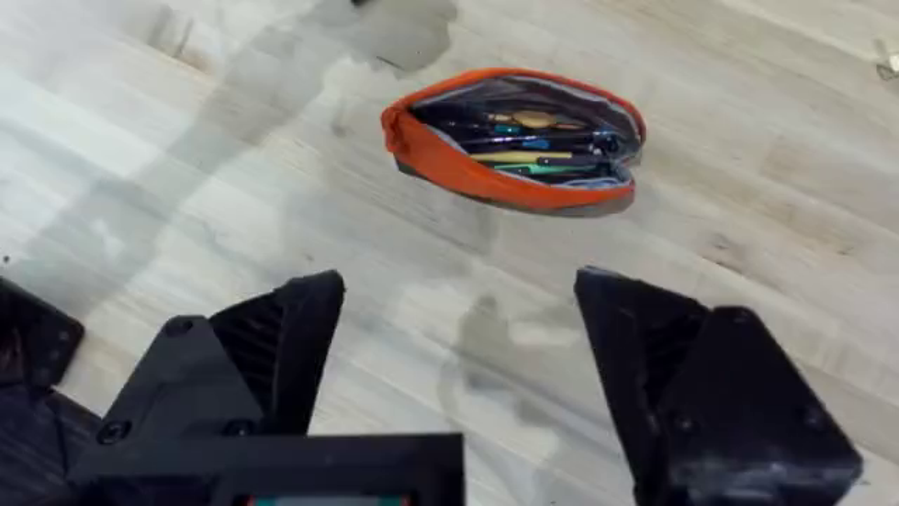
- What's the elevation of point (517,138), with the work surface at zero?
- Its height is 4.0 cm.
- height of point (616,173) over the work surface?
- Its height is 3.6 cm.
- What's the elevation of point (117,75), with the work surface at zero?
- It's 0.0 cm up.
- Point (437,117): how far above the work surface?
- It's 4.5 cm up.
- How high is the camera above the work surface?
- It's 48.9 cm up.
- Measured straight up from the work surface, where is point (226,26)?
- It's 0.0 cm up.
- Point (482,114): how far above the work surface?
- It's 3.8 cm up.
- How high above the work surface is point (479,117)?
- It's 3.7 cm up.
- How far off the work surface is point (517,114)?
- Its height is 4.3 cm.
